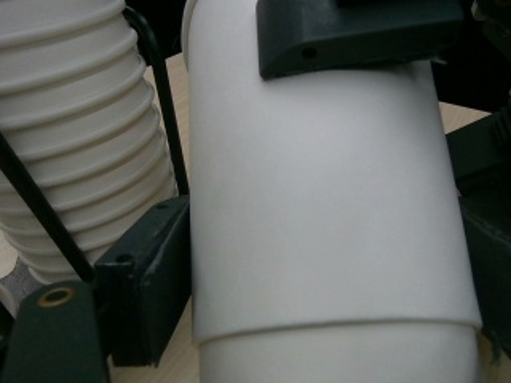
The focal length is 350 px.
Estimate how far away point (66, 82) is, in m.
0.12
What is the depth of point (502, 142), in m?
0.12
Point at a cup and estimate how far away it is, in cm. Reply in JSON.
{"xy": [318, 184], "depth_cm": 6.4}
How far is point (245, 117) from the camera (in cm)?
7.1
